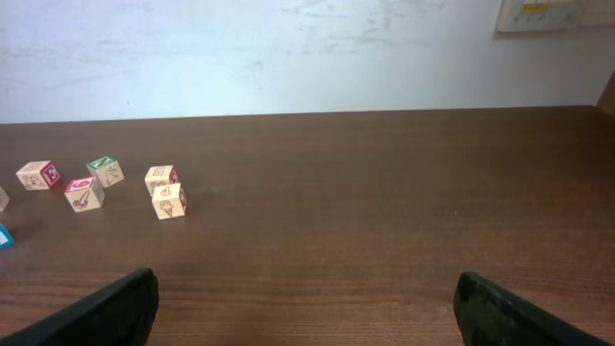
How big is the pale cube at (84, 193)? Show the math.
Actual size ~ 3.9 cm
Endpoints: (81, 179), (88, 209)
Size in the image = sqrt((88 - 81)**2 + (209 - 179)**2) = 31 px
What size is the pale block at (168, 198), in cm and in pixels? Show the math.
Actual size ~ 3.8 cm
Endpoints: (166, 186), (172, 217)
Size in the image = sqrt((172 - 166)**2 + (217 - 186)**2) = 32 px
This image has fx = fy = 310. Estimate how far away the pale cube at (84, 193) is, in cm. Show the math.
Depth = focal length * actual size / size in the image = 310 * 3.9 / 31 = 39.0 cm
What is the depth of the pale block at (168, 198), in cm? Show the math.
Depth = focal length * actual size / size in the image = 310 * 3.8 / 32 = 36.8 cm
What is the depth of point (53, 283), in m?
0.300
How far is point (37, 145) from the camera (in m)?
0.547
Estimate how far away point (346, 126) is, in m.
0.571
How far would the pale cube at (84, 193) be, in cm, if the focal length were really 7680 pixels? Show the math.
Depth = focal length * actual size / size in the image = 7680 * 3.9 / 31 = 966.2 cm
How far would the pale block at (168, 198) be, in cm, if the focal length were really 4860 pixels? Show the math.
Depth = focal length * actual size / size in the image = 4860 * 3.8 / 32 = 577.1 cm
